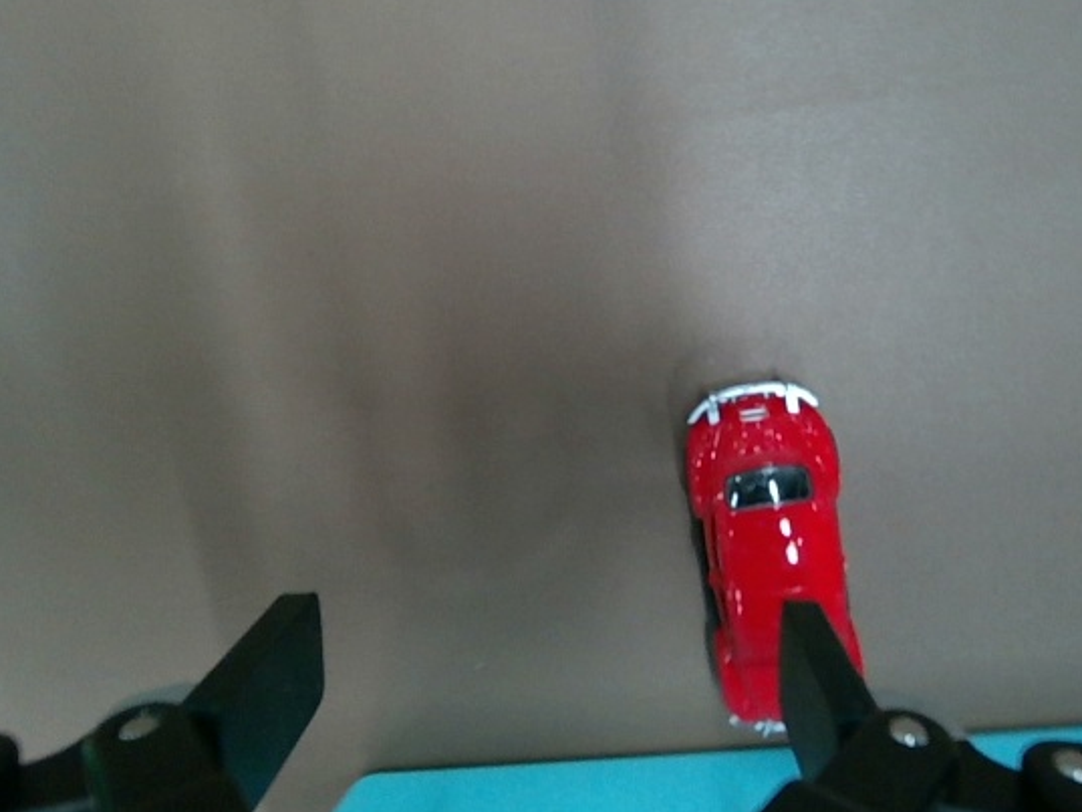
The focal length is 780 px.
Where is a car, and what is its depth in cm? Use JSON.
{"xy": [762, 472], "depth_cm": 22.3}
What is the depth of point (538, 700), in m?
0.272
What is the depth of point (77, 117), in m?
0.247
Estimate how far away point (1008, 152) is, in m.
0.229
